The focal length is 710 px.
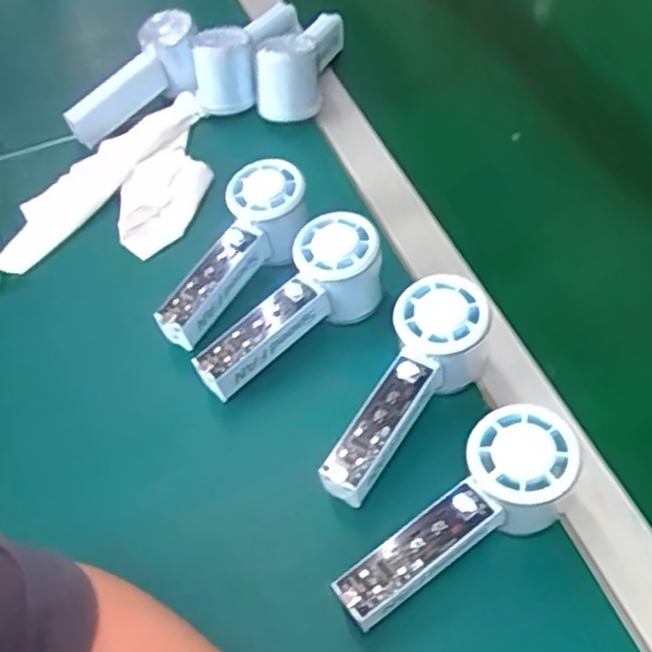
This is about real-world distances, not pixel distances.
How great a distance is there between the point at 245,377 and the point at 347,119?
315 millimetres

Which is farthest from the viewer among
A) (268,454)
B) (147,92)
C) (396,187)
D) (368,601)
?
(147,92)

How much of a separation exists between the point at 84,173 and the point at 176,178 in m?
0.078

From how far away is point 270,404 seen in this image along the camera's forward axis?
495mm

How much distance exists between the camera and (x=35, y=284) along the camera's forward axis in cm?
57.5

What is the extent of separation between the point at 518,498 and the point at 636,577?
90mm

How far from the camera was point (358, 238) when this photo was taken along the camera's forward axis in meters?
0.486

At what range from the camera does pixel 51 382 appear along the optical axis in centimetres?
51.6

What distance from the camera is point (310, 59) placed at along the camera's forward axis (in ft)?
2.178

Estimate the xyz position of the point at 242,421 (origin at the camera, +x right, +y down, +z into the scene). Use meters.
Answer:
(-0.058, 0.067, 0.488)

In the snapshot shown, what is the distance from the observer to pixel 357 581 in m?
0.363

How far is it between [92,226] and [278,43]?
23.2 centimetres

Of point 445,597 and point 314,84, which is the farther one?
point 314,84

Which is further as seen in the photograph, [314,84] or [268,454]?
[314,84]

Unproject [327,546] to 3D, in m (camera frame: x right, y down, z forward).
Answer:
(0.001, 0.135, 0.421)

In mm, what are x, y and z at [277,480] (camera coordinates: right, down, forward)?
(-31, 102, 456)

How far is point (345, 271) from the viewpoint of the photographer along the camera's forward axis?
47.6cm

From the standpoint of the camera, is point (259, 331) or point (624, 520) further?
point (259, 331)

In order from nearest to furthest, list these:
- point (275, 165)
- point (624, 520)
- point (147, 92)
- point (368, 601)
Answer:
point (368, 601), point (624, 520), point (275, 165), point (147, 92)

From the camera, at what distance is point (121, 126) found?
66.9cm

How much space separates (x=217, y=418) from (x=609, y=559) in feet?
0.865

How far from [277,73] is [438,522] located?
43.5 cm

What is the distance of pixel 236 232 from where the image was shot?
1.714 feet
